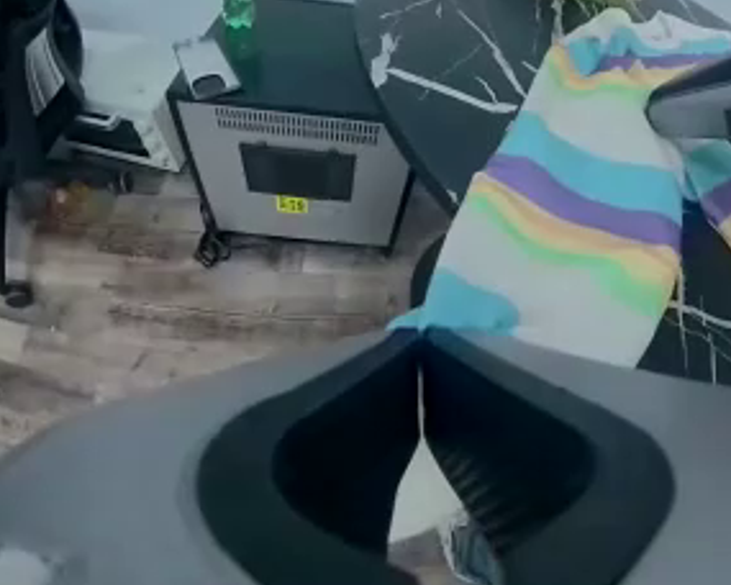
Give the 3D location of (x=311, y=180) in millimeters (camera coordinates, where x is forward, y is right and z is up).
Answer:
(698, -102, 200)

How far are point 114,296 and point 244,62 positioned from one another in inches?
25.44

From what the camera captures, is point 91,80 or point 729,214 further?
point 91,80

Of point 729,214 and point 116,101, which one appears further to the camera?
point 116,101

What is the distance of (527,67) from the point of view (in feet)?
0.88

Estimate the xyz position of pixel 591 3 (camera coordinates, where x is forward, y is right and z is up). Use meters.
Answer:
(0.348, 0.294, 0.350)

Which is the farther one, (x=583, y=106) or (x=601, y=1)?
(x=601, y=1)

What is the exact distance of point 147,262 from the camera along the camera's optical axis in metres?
0.93

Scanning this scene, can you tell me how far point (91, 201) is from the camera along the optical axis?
96.4 centimetres

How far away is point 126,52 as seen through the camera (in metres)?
0.83

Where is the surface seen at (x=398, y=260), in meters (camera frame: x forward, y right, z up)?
(1.002, 0.084, 0.079)

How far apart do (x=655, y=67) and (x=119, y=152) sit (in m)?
1.20

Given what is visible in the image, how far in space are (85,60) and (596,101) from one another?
118.1cm

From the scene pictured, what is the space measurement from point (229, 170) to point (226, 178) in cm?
2.7

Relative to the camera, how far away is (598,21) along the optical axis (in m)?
0.30

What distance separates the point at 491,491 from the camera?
100 mm

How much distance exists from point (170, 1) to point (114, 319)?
0.81 metres

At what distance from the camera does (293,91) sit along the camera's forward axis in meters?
0.55

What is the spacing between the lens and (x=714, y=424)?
56mm

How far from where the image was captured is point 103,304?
881 millimetres

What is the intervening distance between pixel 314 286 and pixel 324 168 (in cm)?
36.0

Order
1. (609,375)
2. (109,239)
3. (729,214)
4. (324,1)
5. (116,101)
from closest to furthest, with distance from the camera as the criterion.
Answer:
(609,375) → (729,214) → (324,1) → (116,101) → (109,239)

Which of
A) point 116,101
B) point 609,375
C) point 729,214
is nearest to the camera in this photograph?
point 609,375
